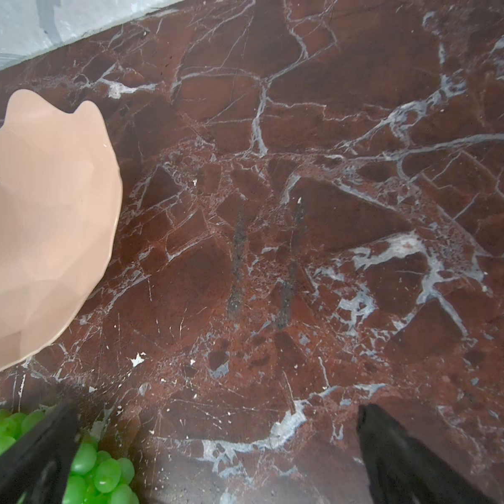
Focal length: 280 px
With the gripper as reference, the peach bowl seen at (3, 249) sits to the left.
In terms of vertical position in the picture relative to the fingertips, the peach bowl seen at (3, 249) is further up.
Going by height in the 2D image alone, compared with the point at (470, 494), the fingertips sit higher.
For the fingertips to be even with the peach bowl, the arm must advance 219 mm.
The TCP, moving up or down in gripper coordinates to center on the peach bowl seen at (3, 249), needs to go 49 mm down.
